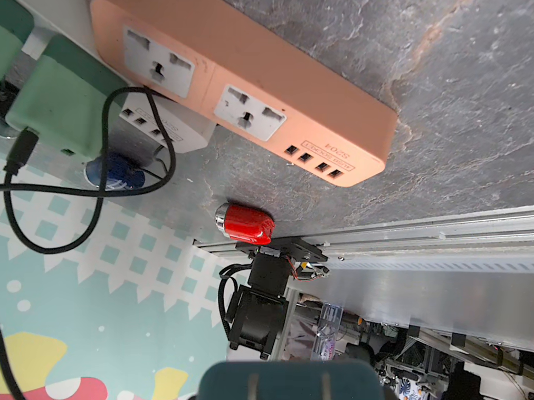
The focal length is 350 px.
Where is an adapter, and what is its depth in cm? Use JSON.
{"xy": [175, 39], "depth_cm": 15.9}
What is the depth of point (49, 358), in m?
0.680
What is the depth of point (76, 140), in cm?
18.2
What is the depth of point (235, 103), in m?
0.188
